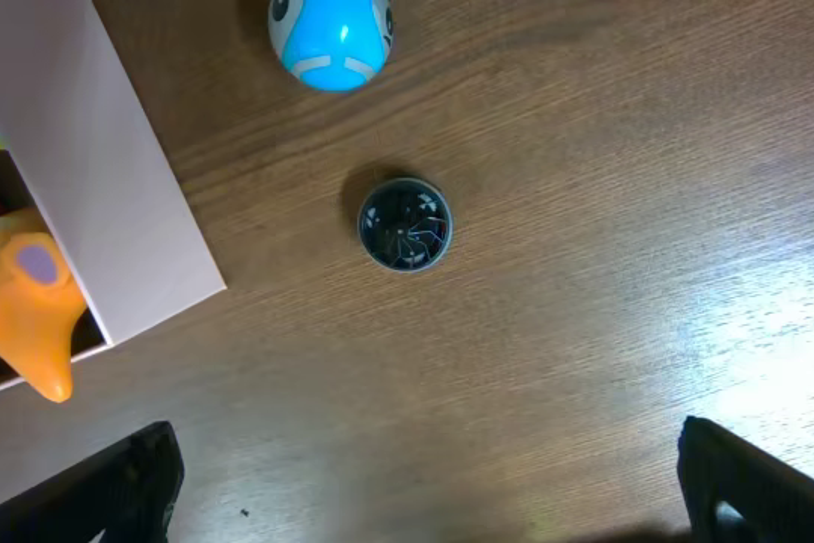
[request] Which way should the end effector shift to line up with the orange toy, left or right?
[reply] left
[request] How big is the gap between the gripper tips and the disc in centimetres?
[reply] 18.2 cm
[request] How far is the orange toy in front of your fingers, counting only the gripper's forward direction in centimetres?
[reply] 12.9 cm
